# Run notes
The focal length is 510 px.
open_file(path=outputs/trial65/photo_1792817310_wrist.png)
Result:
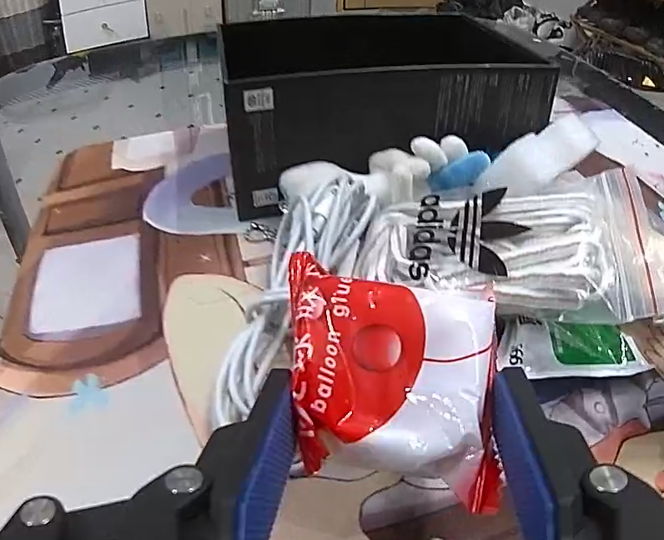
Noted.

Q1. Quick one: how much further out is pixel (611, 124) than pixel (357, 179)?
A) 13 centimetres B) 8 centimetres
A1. A) 13 centimetres

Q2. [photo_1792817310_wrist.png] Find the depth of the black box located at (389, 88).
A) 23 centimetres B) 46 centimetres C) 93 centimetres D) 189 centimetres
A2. A) 23 centimetres

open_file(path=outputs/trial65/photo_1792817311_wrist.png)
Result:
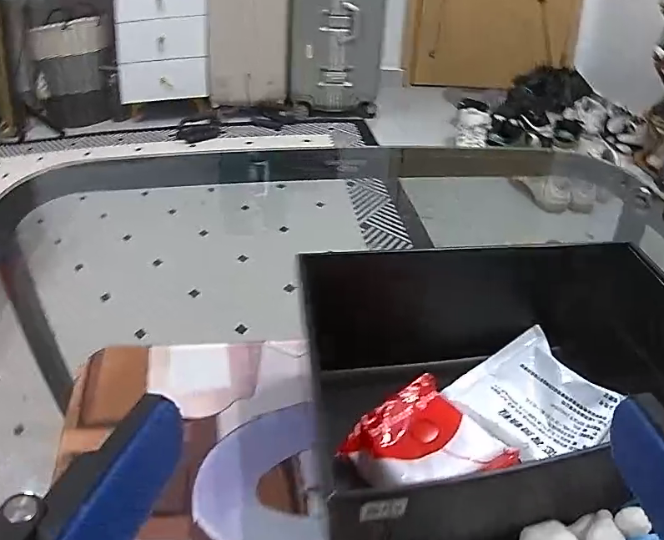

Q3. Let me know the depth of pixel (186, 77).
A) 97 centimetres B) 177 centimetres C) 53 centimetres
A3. B) 177 centimetres

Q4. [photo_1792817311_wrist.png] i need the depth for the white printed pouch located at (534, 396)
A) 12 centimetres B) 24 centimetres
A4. B) 24 centimetres

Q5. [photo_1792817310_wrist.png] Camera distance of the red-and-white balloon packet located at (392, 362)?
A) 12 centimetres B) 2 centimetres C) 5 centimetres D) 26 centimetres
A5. A) 12 centimetres

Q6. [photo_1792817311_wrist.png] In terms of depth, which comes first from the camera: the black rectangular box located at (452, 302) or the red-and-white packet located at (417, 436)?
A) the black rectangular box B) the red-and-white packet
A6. B) the red-and-white packet

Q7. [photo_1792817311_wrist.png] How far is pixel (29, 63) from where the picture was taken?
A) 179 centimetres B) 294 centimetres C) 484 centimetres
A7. A) 179 centimetres

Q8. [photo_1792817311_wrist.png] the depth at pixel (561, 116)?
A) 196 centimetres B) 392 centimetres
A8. A) 196 centimetres

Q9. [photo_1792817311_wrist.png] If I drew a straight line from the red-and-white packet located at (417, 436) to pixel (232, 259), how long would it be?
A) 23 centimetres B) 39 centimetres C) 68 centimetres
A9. A) 23 centimetres

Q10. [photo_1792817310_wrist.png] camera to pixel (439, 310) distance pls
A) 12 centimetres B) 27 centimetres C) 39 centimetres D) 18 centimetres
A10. A) 12 centimetres

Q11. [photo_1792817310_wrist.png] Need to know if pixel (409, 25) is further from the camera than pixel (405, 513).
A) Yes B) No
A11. A) Yes

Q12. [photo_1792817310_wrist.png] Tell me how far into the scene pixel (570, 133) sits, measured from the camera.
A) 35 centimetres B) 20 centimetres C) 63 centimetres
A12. B) 20 centimetres

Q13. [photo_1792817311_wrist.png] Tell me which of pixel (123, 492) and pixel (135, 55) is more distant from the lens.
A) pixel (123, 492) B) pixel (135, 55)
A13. B) pixel (135, 55)

